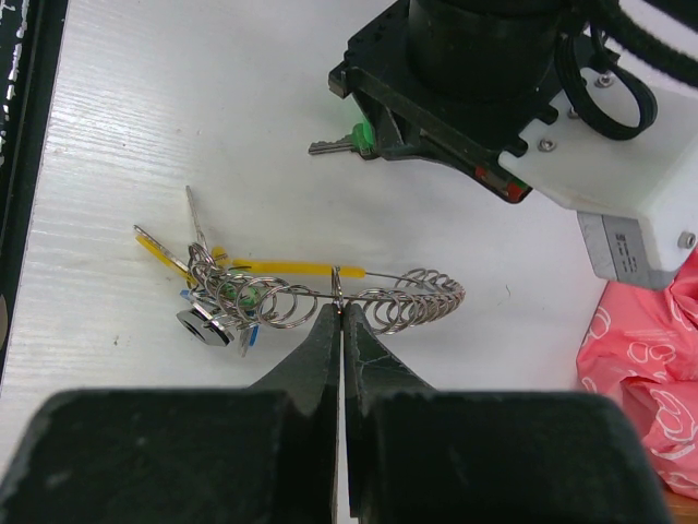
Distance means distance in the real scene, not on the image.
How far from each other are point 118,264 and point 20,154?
6.6 cm

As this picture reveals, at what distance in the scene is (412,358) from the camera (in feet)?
0.941

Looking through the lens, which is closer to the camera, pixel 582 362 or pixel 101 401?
pixel 101 401

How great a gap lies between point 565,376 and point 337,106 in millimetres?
281

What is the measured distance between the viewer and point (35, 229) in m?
0.199

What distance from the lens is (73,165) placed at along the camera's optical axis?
0.678 ft

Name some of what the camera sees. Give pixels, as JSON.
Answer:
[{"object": "keyring", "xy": [420, 297]}, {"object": "yellow band", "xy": [278, 266]}]

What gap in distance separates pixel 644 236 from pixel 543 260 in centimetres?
21.6

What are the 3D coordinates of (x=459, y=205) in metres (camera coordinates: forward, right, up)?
(0.308, 0.080, 0.042)

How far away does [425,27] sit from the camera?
5.53 inches

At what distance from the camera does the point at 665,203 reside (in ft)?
0.426

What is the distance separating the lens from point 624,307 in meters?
0.361

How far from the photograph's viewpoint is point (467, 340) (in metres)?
0.307

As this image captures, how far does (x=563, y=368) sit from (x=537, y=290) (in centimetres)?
7.1

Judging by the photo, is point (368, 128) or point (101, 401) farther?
point (368, 128)

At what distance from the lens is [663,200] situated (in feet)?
0.425

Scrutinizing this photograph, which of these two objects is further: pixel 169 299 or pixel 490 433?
pixel 169 299

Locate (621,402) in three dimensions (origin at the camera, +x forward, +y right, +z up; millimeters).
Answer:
(333, 215, -110)
